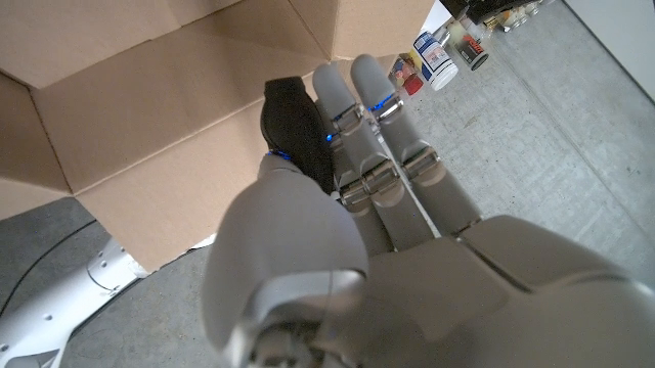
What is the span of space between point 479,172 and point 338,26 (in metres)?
1.110

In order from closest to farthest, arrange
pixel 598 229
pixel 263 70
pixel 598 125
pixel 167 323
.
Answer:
pixel 263 70, pixel 167 323, pixel 598 229, pixel 598 125

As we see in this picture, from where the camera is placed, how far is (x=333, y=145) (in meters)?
0.113

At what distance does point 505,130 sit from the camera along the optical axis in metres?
1.183

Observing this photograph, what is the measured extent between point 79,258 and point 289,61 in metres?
1.139

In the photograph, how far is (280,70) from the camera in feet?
0.902

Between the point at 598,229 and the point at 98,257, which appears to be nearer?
the point at 98,257

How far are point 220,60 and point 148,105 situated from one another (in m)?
0.092

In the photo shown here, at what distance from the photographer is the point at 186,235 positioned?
29.8 centimetres

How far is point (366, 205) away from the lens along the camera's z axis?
10.9 cm

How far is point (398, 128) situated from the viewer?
0.346 ft

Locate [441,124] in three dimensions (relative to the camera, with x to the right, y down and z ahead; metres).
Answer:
(0.561, -0.324, 1.125)

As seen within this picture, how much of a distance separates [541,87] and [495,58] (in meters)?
0.306

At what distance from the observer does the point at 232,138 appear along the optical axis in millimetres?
264

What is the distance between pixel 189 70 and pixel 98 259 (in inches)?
11.96

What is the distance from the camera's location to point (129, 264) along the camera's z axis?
347 mm

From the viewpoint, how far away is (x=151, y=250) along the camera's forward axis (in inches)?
11.46

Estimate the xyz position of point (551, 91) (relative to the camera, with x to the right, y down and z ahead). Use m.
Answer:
(1.290, -0.554, 1.315)

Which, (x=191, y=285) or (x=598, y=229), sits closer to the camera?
(x=191, y=285)

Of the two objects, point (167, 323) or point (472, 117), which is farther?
point (472, 117)

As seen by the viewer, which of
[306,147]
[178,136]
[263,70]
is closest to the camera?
[306,147]

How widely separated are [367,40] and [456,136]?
1.045 m

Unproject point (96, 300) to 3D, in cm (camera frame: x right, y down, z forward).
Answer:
(-35.7, 14.9, 34.9)
